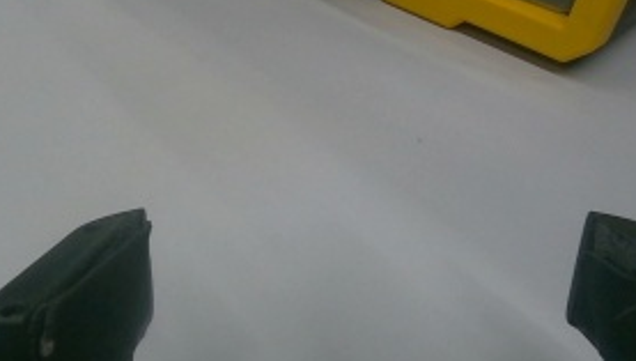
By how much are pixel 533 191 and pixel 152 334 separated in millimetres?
146

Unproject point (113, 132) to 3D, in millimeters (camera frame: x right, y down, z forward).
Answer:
(-86, -20, 209)

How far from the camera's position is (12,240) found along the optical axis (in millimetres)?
164

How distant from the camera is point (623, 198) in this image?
192mm

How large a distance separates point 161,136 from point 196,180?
0.032 metres

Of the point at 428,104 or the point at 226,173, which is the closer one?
the point at 226,173

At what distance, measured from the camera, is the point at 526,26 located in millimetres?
259

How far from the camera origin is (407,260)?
16.5cm

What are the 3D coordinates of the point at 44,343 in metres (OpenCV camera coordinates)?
(-0.033, 0.020, 0.059)

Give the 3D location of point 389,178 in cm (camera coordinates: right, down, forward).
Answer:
(2.8, -0.1, 19.5)

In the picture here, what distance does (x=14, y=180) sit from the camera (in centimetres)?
18.5

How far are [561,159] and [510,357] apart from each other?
0.102 meters

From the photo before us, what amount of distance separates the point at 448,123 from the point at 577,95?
0.074 meters

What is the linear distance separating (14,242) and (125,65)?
0.116 metres

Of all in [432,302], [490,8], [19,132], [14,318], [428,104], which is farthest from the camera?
[490,8]

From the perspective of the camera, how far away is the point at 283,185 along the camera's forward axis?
0.190m

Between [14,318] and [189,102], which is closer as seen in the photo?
[14,318]

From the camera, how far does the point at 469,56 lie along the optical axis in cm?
27.2

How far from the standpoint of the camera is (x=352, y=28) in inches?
11.37

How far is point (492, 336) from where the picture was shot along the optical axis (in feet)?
0.476

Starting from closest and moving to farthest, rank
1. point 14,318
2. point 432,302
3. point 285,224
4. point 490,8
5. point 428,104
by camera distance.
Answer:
point 14,318 < point 432,302 < point 285,224 < point 428,104 < point 490,8

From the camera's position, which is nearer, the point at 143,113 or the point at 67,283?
the point at 67,283

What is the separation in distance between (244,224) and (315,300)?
1.57 inches
